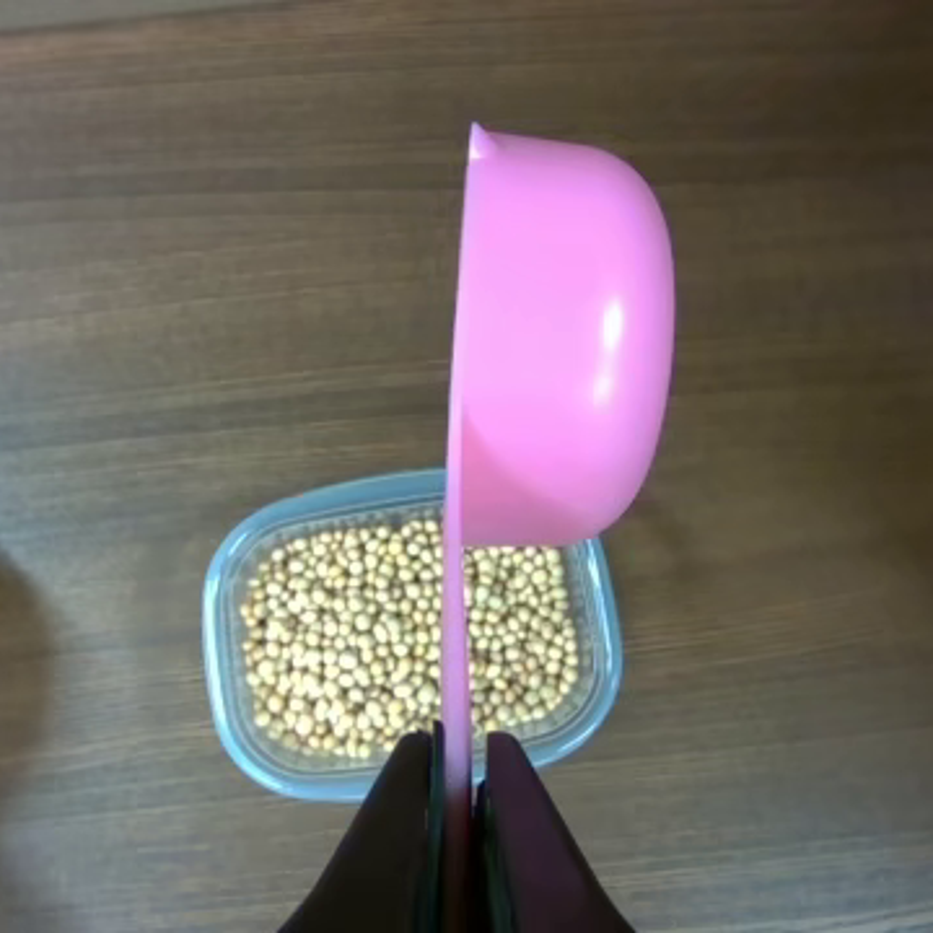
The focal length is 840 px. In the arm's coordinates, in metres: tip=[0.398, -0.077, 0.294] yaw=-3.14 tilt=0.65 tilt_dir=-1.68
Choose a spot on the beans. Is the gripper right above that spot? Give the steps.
Beans: at (403, 636)
Going straight down, the gripper lands at: (411, 687)
Gap right in the image ≈ -0.004 m
Gap up in the image ≈ 0.021 m
Image right, in the arm's axes = (cos(yaw), sin(yaw)) = (cos(-3.14), sin(-3.14)) = (-1.000, -0.002)
Image up, in the arm's axes = (-sin(yaw), cos(yaw)) = (0.002, -1.000)
Move = gap right * image right + gap up * image up = -0.004 * (-1.000, -0.002) + 0.021 * (0.002, -1.000) = (0.004, -0.021) m
Target = tip + move = (0.398, -0.077) + (0.004, -0.021) = (0.402, -0.098) m
Length of the move = sqrt(0.004^2 + (-0.021)^2) = 0.021 m
Lined up (within 0.02 m)? 0.021 >= 0.02, so no
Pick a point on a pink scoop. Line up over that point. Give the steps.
Pink scoop: at (561, 338)
Going straight down, the gripper lands at: (411, 687)
Gap right in the image ≈ 0.013 m
Gap up in the image ≈ 0.054 m
Image right, in the arm's axes = (cos(yaw), sin(yaw)) = (cos(-3.14), sin(-3.14)) = (-1.000, -0.002)
Image up, in the arm's axes = (-sin(yaw), cos(yaw)) = (0.002, -1.000)
Move = gap right * image right + gap up * image up = 0.013 * (-1.000, -0.002) + 0.054 * (0.002, -1.000) = (-0.013, -0.054) m
Target = tip + move = (0.398, -0.077) + (-0.013, -0.054) = (0.385, -0.131) m
Length of the move = sqrt((-0.013)^2 + (-0.054)^2) = 0.056 m
Lined up before the move (within 0.02 m)? 0.056 >= 0.02, so no
